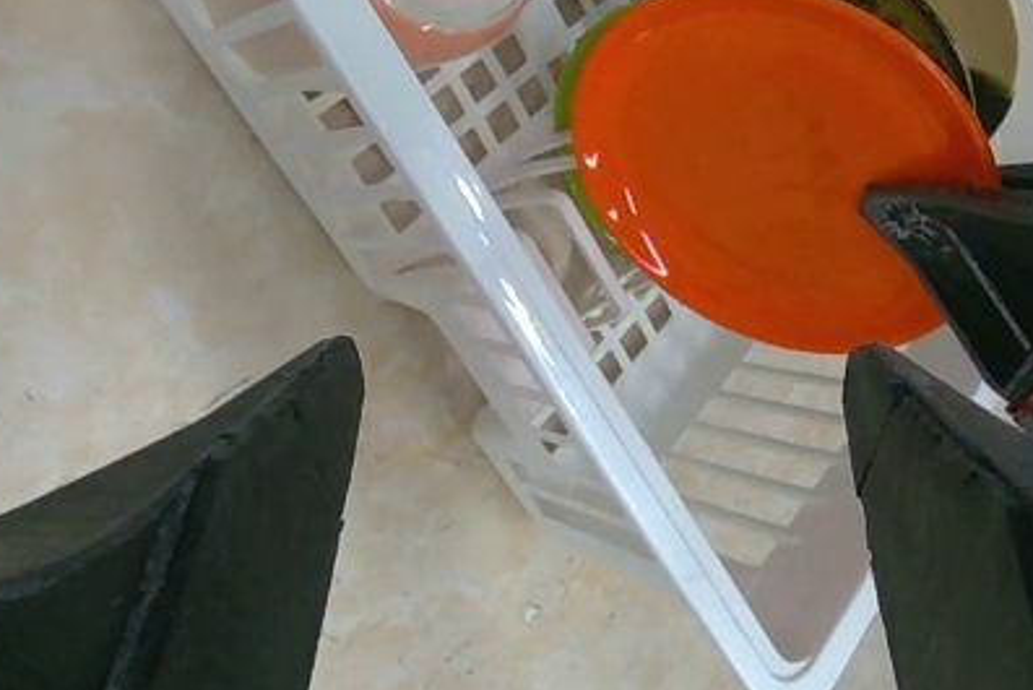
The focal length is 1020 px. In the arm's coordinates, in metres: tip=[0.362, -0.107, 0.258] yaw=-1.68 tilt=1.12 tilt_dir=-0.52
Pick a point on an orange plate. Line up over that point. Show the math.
Orange plate: at (745, 108)
Going straight down, the gripper lands at: (150, 352)
Gap right in the picture ≈ 0.152 m
Gap up in the picture ≈ 0.082 m
Picture right, in the arm's axes = (cos(yaw), sin(yaw)) = (cos(-1.68), sin(-1.68)) = (-0.109, -0.994)
Picture up, in the arm's axes = (-sin(yaw), cos(yaw)) = (0.994, -0.109)
Move = gap right * picture right + gap up * picture up = 0.152 * (-0.109, -0.994) + 0.082 * (0.994, -0.109) = (0.065, -0.160) m
Target = tip + move = (0.362, -0.107) + (0.065, -0.160) = (0.427, -0.267) m
Distance to move = sqrt(0.065^2 + (-0.160)^2) = 0.173 m
Lined up before the move (within 0.02 m)? 0.173 >= 0.02, so no
